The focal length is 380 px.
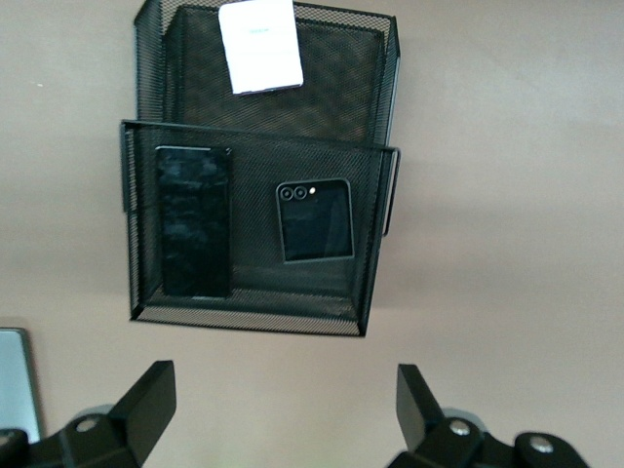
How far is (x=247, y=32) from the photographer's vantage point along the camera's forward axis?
377 mm

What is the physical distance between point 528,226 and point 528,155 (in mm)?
101

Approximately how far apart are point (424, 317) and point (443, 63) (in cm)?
35.2

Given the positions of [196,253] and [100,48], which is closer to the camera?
[196,253]

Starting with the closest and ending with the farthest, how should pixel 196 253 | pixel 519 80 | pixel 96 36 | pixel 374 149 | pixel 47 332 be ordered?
1. pixel 374 149
2. pixel 196 253
3. pixel 96 36
4. pixel 519 80
5. pixel 47 332

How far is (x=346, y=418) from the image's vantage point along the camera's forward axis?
2.000 feet

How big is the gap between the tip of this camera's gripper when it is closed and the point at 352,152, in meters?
0.249

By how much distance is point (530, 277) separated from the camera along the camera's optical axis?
1.826 ft

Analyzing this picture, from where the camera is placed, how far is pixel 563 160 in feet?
1.679

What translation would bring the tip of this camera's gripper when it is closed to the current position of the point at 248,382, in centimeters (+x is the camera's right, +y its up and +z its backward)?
(-9.2, -16.9, -42.0)

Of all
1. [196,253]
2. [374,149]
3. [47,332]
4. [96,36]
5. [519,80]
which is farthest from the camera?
[47,332]

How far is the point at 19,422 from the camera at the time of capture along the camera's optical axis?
0.577m

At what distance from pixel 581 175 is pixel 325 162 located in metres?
0.388

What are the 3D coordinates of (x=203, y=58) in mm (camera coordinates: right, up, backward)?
(-135, 216, -457)

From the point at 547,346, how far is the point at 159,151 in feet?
2.035

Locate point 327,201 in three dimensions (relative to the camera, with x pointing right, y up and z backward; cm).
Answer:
(1.2, 3.3, -37.0)

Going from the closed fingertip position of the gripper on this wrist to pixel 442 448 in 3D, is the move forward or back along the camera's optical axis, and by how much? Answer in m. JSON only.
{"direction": "back", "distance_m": 0.067}

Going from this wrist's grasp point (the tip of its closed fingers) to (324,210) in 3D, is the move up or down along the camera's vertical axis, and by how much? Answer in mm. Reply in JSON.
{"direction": "up", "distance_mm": 85}

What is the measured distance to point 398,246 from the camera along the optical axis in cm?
53.4

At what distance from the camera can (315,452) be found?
62.6 centimetres

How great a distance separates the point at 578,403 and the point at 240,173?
2.178ft

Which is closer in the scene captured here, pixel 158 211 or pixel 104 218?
pixel 158 211

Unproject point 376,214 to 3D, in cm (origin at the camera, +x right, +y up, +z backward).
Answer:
(6.3, 2.1, -38.5)

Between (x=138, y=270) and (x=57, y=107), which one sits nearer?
(x=138, y=270)

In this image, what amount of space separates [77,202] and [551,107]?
639mm

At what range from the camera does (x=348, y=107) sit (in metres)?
0.479

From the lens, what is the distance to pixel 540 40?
1.541 feet
